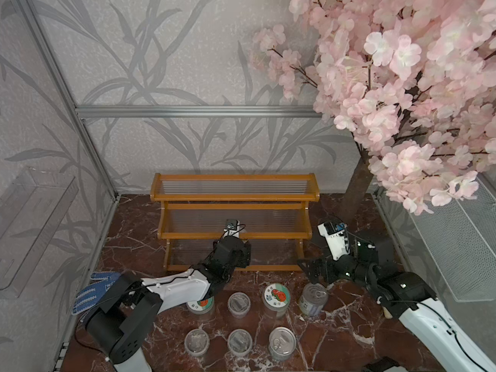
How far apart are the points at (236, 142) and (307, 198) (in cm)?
41.4
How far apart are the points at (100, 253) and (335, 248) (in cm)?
84.0
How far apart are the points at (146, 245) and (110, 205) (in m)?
0.334
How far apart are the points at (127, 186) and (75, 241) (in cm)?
34.2
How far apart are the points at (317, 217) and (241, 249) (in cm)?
55.8
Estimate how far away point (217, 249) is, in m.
0.699
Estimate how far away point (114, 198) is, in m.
1.254
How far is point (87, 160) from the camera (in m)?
1.079
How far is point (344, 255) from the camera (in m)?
0.662
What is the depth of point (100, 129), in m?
1.028
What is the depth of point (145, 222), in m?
1.140
